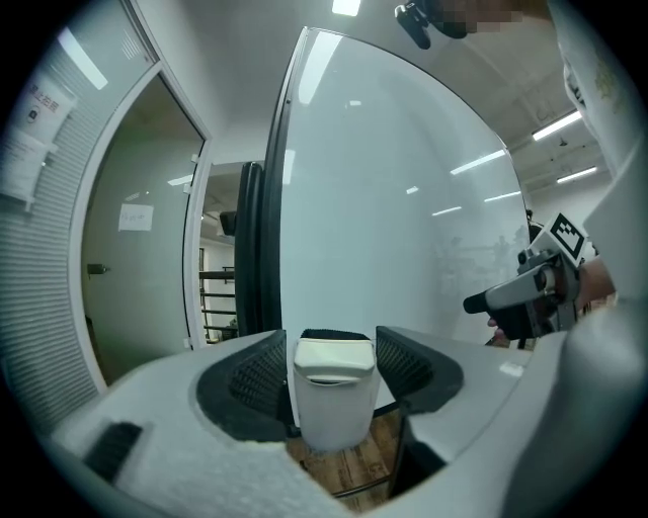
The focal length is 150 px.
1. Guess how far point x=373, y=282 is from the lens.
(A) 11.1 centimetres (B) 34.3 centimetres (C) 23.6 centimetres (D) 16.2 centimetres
D
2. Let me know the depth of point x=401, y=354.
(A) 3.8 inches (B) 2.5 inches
B
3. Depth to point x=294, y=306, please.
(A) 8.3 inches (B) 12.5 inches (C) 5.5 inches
C
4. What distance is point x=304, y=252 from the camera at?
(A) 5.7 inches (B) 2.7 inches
A
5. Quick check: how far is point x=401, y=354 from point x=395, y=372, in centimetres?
1.3 centimetres.
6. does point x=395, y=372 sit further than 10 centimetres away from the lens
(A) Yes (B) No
B
